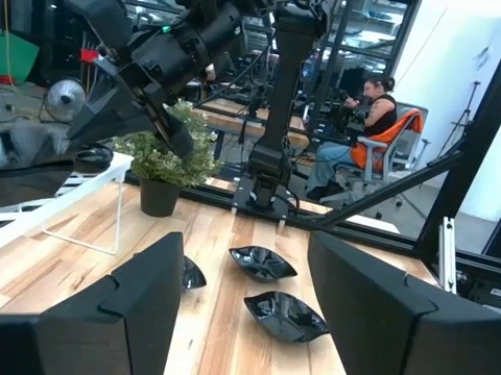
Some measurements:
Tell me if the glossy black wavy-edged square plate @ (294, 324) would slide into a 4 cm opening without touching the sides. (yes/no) no
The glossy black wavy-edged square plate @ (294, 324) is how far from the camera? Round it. It's about 42 cm away.
